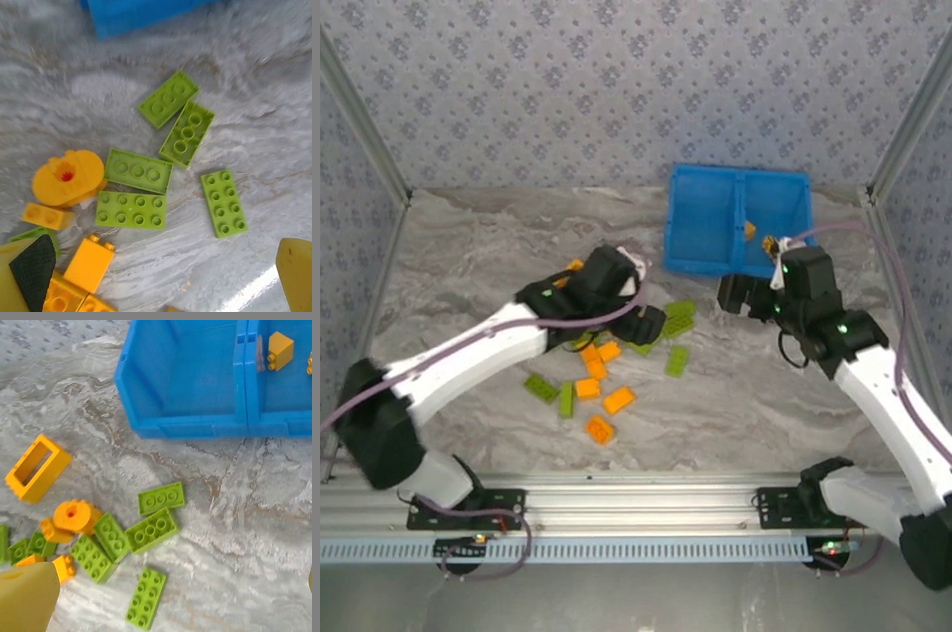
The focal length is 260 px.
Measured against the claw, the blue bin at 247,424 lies right.
